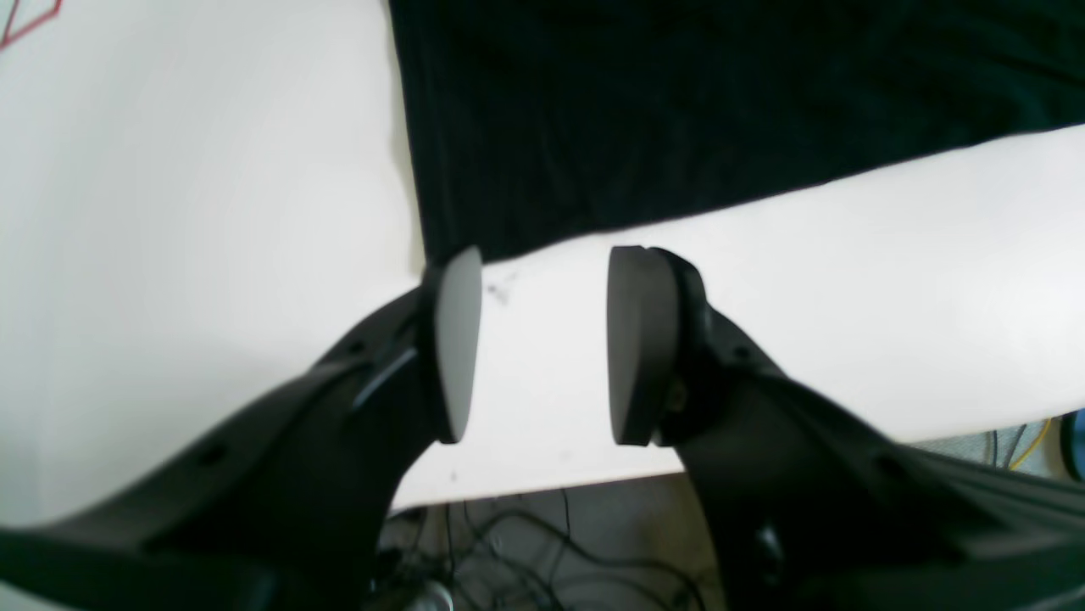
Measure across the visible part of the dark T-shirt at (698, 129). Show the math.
Physical span ≈ 30.1 cm
Edges: (408, 129), (1047, 129)
Span in pixels = 1047 - 408 = 639 px
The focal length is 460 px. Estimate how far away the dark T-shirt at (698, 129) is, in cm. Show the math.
Distance from the camera = focal length × physical span / span in pixels = 460 × 30.1 / 639 = 21.7 cm
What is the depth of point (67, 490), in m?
0.256
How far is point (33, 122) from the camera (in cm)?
29.4
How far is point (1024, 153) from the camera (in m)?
0.202
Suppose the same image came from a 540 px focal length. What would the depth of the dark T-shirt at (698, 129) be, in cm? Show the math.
Distance from the camera = focal length × physical span / span in pixels = 540 × 30.1 / 639 = 25.4 cm
